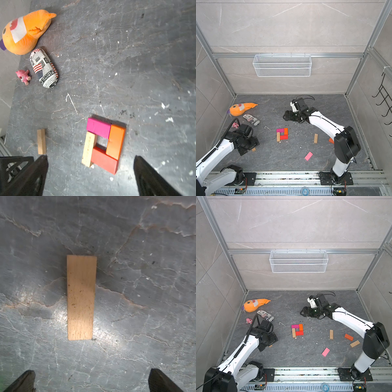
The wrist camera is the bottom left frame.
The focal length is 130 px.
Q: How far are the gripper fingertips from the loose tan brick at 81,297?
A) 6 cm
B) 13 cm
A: A
